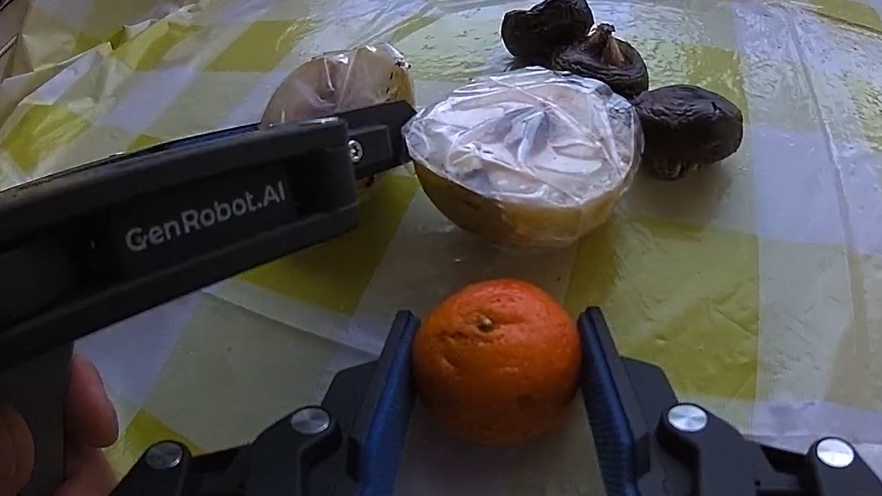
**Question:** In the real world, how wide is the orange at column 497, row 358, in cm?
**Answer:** Something like 3.5 cm.

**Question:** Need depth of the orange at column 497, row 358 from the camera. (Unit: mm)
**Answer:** About 96 mm.

